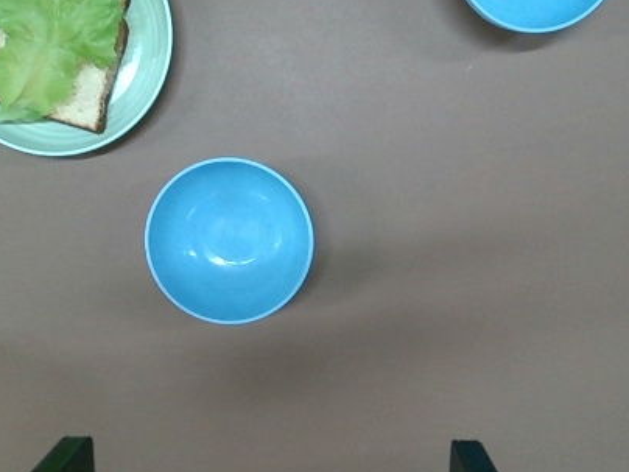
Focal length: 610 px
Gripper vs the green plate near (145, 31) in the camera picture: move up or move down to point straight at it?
Up.
